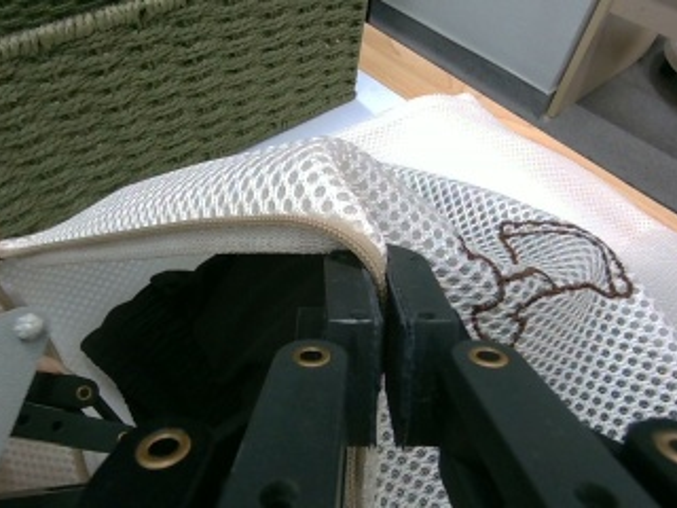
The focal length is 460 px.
garment (x, y): (202, 318)
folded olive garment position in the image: Not in this picture.
